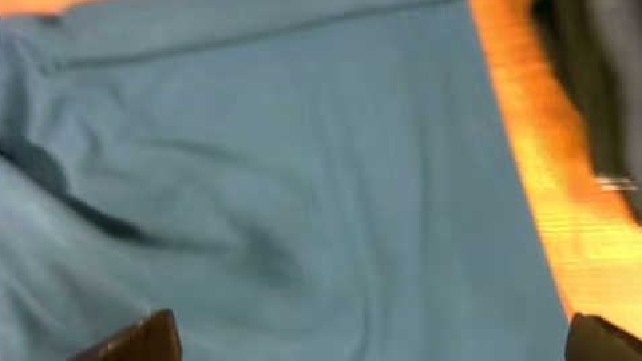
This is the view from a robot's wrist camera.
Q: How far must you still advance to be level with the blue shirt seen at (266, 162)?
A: 0.275 m
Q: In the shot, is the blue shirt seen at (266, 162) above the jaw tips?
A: Yes
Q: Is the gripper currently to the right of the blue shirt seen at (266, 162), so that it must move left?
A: Yes
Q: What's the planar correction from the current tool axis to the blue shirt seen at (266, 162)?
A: Left 0.103 m and down 0.078 m
